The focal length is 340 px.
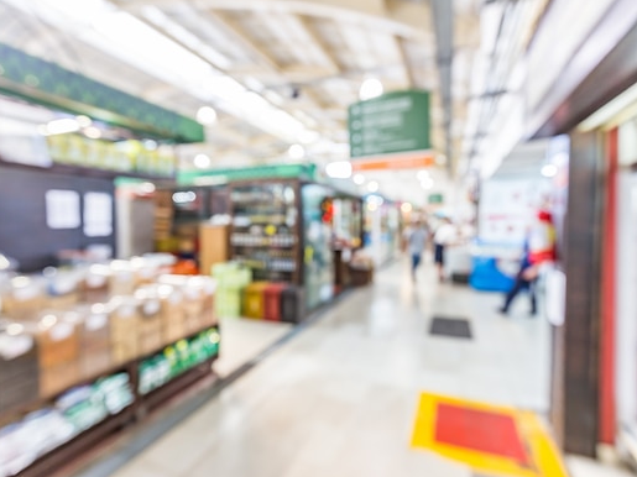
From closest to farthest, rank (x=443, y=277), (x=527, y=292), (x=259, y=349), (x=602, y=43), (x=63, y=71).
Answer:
(x=602, y=43) → (x=63, y=71) → (x=259, y=349) → (x=527, y=292) → (x=443, y=277)

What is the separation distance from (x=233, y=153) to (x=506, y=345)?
45.4ft

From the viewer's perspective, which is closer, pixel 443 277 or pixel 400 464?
pixel 400 464

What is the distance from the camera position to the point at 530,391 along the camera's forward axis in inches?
137

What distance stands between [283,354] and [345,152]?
36.2 feet

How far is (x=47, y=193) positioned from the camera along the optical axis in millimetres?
2634

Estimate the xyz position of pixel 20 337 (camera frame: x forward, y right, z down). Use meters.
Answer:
(1.89, -1.67, 0.56)

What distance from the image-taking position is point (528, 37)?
3.10 metres

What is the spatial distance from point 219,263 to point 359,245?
4535 millimetres

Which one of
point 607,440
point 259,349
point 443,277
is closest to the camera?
point 607,440

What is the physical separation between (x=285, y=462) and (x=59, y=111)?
2.90m

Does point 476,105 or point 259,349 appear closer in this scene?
point 259,349

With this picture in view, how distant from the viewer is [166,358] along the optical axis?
2.94 meters

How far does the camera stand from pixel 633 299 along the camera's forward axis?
2.31m

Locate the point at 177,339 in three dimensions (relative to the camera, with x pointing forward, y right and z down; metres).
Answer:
(3.03, -1.26, 0.90)

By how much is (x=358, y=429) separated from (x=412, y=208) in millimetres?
21134

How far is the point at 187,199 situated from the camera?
7.49m

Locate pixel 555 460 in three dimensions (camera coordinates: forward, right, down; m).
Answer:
(2.48, 1.69, 1.58)

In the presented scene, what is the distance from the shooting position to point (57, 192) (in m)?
2.70

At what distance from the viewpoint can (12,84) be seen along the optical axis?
180 centimetres

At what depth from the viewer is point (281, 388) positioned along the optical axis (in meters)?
3.42

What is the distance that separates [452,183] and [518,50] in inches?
710

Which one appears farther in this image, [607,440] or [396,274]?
[396,274]
